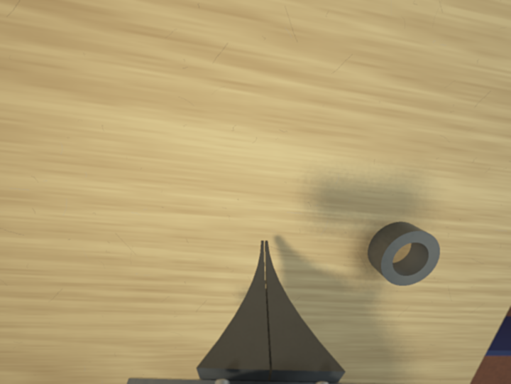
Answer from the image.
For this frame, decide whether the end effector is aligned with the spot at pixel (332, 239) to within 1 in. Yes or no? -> No.
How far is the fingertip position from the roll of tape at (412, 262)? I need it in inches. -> 5.7 in.
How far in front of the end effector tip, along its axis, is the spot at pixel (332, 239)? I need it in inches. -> 1.1 in.
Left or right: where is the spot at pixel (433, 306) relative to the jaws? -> Right.
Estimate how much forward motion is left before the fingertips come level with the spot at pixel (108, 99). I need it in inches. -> 1.8 in.
